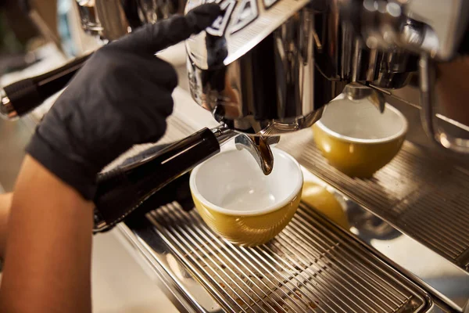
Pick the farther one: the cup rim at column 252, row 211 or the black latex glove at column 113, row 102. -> The more distant is the cup rim.
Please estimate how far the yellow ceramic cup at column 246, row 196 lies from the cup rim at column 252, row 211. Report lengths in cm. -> 9.3 centimetres
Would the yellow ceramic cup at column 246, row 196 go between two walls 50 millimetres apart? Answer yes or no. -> No
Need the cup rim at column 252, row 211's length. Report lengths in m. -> 0.093 metres.
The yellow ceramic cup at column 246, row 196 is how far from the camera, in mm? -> I'd estimate 634 millimetres.
